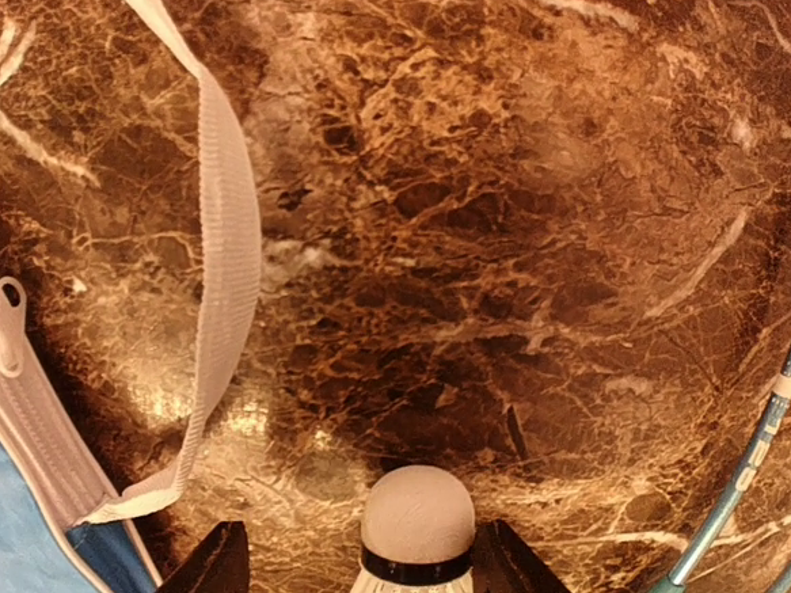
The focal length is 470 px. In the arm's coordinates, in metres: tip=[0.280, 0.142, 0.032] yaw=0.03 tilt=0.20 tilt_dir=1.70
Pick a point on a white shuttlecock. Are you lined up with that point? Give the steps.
White shuttlecock: pixel (421, 517)
Spot straight below the gripper: (360, 542)
Error right in the picture ≈ 0.013 m
Error up in the picture ≈ 0.006 m
Picture right, in the arm's axes = (cos(yaw), sin(yaw)) = (cos(0.03), sin(0.03)) = (1.000, 0.030)
Picture up, in the arm's axes = (-sin(yaw), cos(yaw)) = (-0.030, 1.000)
Move = error right × picture right + error up × picture up = 0.013 × (1.000, 0.030) + 0.006 × (-0.030, 1.000) = (0.013, 0.006) m
Target = tip + move = (0.280, 0.142) + (0.013, 0.006) = (0.293, 0.148) m
Distance to move = √(0.013² + 0.006²) = 0.014 m
Lined up (within 0.02 m)? 0.014 < 0.02, so yes
